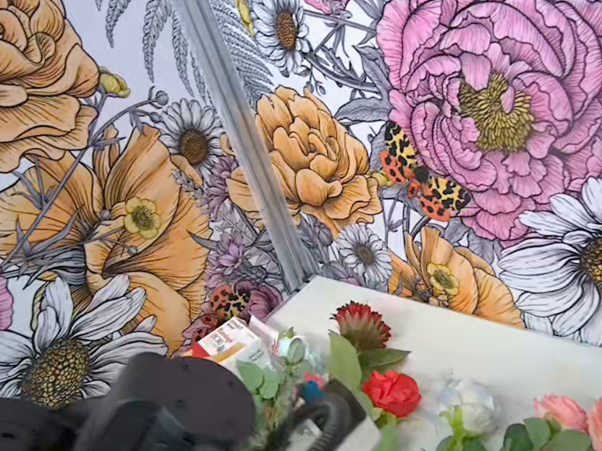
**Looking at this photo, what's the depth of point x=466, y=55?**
56.8 cm

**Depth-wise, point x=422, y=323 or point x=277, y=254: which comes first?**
point x=422, y=323

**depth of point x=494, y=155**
59.8 cm

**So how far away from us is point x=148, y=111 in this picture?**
80.7 cm

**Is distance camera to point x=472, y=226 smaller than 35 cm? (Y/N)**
N

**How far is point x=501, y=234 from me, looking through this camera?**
64.5 cm

